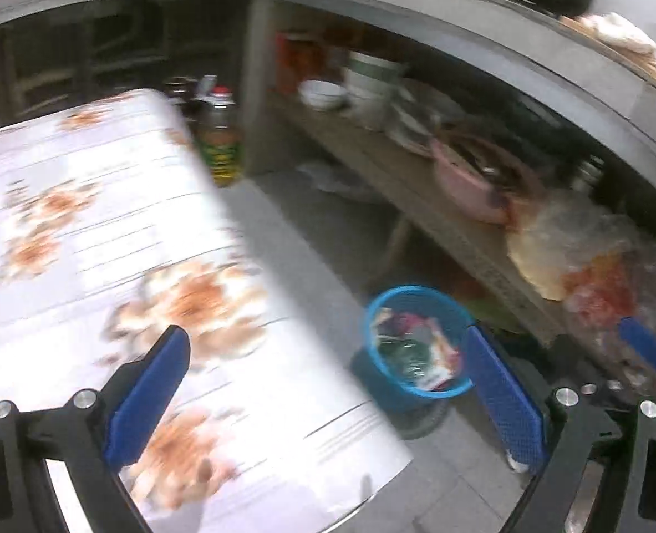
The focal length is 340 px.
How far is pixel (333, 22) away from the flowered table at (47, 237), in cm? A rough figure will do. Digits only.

105

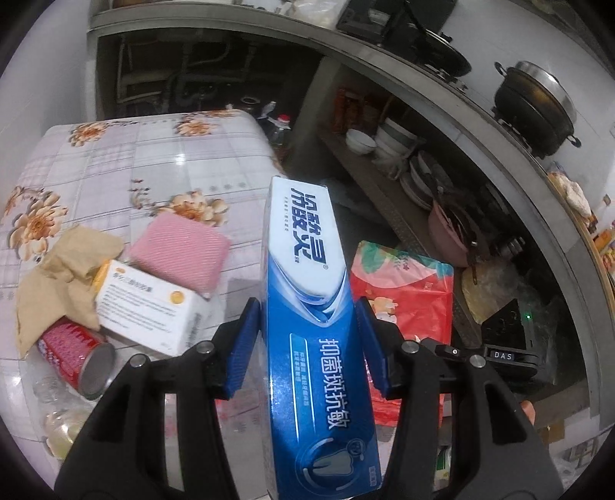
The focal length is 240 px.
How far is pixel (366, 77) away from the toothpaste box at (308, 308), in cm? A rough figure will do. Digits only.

105

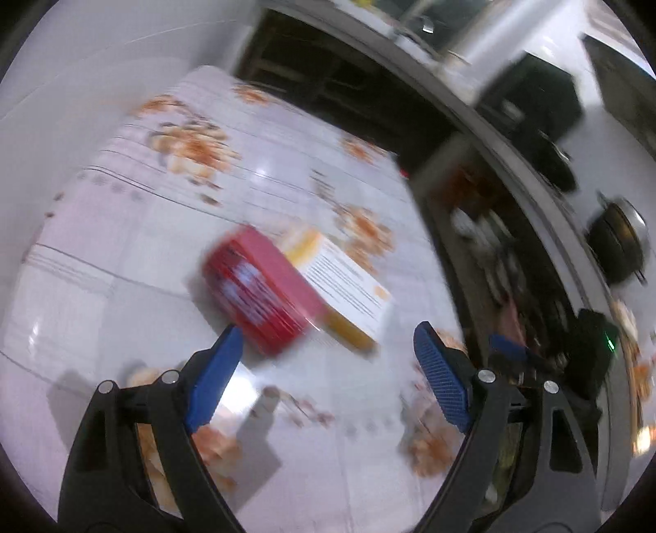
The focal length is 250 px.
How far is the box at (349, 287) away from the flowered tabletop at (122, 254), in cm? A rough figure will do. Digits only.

21

